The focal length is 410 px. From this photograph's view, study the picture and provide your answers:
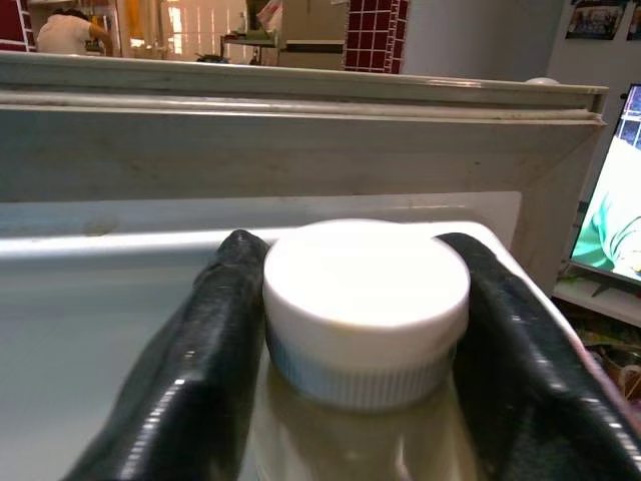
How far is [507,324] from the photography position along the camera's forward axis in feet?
0.207

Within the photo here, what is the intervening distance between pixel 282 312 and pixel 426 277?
2.6 cm

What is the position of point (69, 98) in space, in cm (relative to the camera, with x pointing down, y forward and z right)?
(-3.9, 11.4, -7.1)

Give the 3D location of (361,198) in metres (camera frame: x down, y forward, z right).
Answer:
(-0.014, 0.151, 0.015)

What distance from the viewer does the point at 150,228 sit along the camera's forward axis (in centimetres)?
12.4

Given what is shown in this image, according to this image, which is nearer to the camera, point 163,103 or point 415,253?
point 415,253

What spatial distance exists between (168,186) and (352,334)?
89 millimetres

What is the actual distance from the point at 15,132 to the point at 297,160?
8.1cm

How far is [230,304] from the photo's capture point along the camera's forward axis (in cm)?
6.5

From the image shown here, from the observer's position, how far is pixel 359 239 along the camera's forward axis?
0.283 feet

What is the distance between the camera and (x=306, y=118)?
13.1 centimetres

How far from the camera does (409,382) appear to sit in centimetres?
6.7

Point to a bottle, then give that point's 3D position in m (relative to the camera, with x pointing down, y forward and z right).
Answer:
(366, 302), at (0.011, 0.066, 0.007)

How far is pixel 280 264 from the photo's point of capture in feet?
0.249

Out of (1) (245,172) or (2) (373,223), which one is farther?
(1) (245,172)

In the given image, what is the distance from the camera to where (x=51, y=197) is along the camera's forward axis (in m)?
0.120

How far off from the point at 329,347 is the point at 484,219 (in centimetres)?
12.9

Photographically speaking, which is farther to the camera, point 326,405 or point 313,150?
point 313,150
